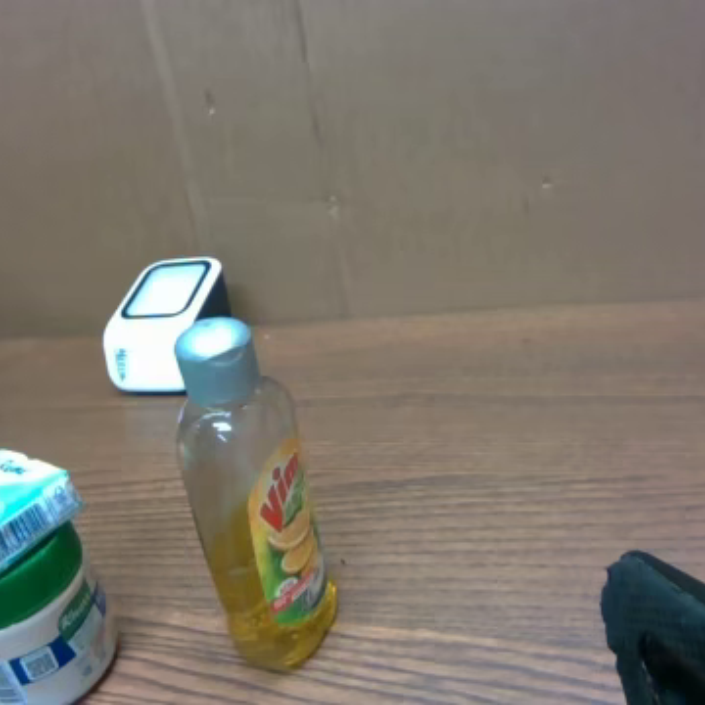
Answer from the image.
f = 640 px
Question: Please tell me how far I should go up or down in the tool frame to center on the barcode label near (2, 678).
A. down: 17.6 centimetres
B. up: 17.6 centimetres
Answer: A

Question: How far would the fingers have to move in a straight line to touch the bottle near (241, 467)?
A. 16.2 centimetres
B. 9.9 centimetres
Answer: A

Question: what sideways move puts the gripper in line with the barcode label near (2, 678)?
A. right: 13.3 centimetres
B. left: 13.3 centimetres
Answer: B

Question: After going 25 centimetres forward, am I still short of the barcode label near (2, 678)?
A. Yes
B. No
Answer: B

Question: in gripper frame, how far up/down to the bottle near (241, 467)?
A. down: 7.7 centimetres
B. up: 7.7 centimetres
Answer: A

